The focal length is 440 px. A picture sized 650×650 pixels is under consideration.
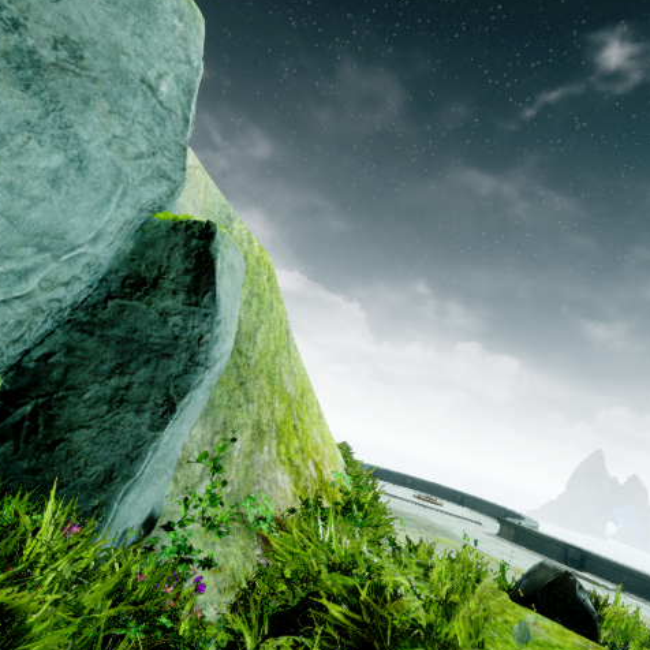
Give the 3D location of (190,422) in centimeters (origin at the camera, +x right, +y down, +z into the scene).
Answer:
(-116, 87, 388)

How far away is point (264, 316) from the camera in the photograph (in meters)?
6.57

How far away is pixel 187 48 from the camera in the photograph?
375 centimetres

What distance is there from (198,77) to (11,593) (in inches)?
150

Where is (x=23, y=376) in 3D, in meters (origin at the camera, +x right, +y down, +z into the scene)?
(-2.11, 0.37, 3.21)

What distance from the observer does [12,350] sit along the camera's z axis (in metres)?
3.13

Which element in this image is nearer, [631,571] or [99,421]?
[99,421]

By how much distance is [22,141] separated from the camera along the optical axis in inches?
113

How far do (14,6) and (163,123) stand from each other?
1.07 meters

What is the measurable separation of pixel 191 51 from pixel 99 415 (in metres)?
3.03

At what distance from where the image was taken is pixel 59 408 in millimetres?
3256

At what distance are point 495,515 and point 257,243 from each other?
2735 centimetres

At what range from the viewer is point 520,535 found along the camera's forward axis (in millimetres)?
19288

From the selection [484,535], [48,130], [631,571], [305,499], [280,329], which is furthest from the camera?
[484,535]

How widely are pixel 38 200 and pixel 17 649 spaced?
2499 mm

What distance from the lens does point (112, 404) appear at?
11.1 feet

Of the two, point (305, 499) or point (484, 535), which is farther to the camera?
point (484, 535)

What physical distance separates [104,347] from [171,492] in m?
1.78

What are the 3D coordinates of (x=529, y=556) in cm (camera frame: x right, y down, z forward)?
(836, 947, 1695)

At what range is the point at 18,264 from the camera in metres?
2.97

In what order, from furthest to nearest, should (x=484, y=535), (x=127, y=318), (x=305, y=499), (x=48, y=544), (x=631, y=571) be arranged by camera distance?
(x=484, y=535), (x=631, y=571), (x=305, y=499), (x=127, y=318), (x=48, y=544)

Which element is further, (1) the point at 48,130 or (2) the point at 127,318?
(2) the point at 127,318

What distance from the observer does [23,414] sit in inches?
125
